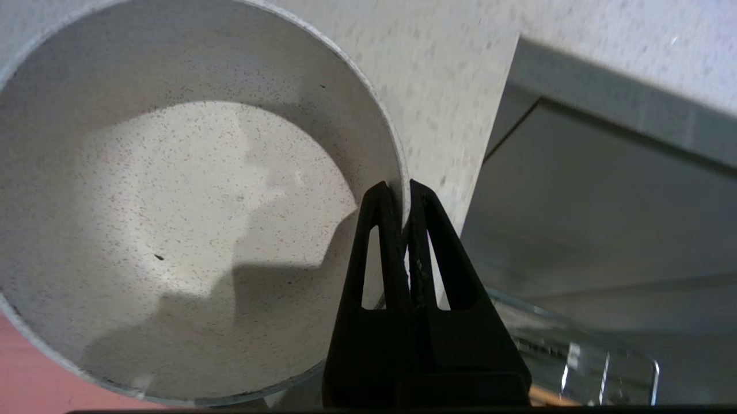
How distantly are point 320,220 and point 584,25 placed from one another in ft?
0.55

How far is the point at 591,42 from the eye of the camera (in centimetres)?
18.8

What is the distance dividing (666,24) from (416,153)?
0.15m

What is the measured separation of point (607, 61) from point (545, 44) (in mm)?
32

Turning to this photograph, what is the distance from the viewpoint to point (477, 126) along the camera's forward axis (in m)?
0.17

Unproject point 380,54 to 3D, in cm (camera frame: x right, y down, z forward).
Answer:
(0.6, -7.7, 18.2)

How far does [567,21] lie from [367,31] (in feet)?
0.34

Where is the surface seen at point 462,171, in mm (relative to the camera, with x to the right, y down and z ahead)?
(42, -18, 167)

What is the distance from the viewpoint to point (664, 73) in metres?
0.18

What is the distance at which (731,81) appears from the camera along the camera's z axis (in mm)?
184

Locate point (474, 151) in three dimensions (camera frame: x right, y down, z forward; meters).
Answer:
(0.048, -0.028, 0.169)

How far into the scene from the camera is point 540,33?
0.618ft

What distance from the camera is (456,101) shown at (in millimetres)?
176

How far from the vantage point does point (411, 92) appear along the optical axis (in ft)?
0.58

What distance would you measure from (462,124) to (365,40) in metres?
0.06

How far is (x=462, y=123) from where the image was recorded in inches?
6.81

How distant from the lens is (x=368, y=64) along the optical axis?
18.0 centimetres
